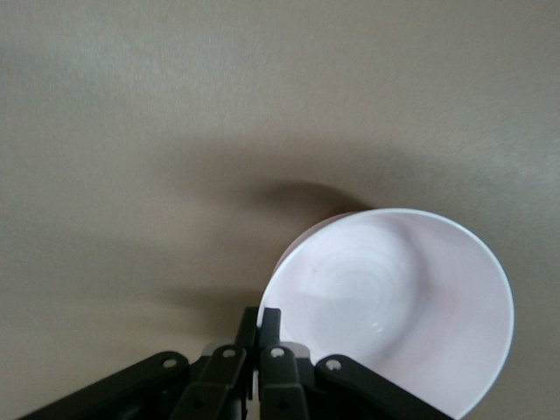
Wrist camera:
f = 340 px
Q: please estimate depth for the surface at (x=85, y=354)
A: It's roughly 19.3 centimeters from the lens.
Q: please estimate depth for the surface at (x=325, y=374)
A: It's roughly 10.8 centimeters from the lens.
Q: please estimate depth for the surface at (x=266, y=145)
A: It's roughly 17.2 centimeters from the lens.
